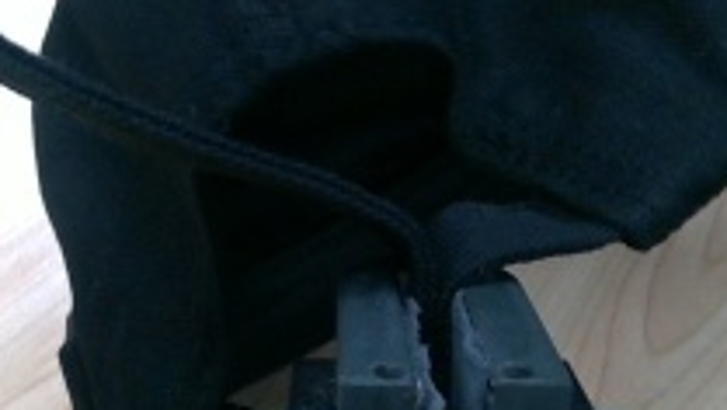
the thin black strap at (133, 116) depth estimate:
3.2 inches
the cap at (513, 53) depth estimate:
4.2 inches
the spot at pixel (22, 185) depth estimate:
10.1 inches
the spot at pixel (440, 366) depth estimate:
3.8 inches
the spot at pixel (144, 408) depth estimate:
4.5 inches
